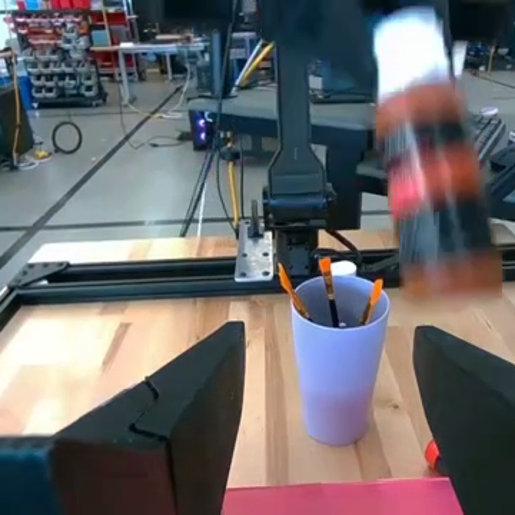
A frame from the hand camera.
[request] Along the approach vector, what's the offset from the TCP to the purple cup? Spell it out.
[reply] Twenty centimetres
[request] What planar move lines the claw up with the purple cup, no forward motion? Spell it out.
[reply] Right: two centimetres, down: twelve centimetres
